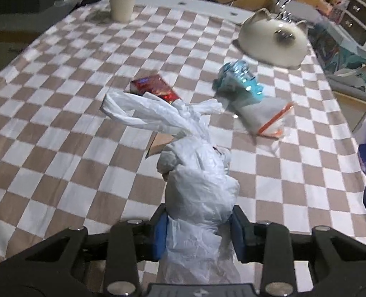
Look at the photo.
In camera coordinates, the point at (131,159) has a depth of thirty-five centimetres.
Measured from the camera, the point at (163,73) sits behind the knotted white plastic bag at (197,184) by thirty-seven centimetres.
The depth of the point at (209,106) is seventeen centimetres.
